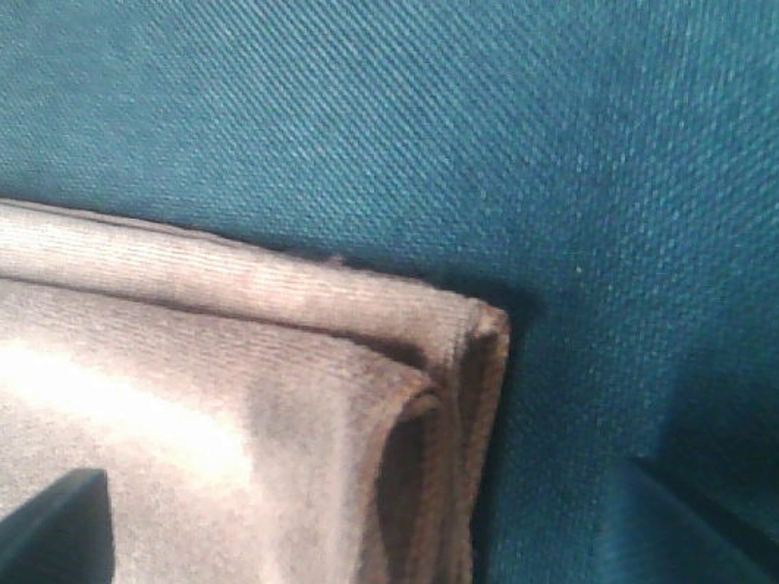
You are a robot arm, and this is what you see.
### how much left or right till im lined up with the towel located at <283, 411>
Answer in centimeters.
The sideways correction needed to align the end effector with the towel located at <283, 411> is 1.2 cm left.

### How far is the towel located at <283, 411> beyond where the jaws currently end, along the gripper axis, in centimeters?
The remaining forward travel before the fingers are even with the towel located at <283, 411> is 1.6 cm.

